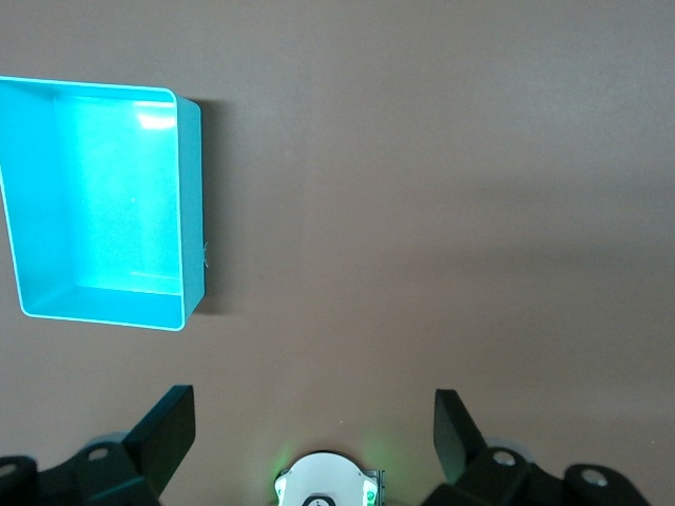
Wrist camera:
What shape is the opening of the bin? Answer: Roughly rectangular
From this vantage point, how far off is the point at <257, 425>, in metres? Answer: 0.729
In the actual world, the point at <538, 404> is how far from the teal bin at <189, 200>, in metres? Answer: 0.648
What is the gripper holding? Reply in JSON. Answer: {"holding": null}
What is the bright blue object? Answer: An empty plastic bin
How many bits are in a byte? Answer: Eight bits
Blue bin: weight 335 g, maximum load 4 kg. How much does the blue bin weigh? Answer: The blue bin weighs 335 g.
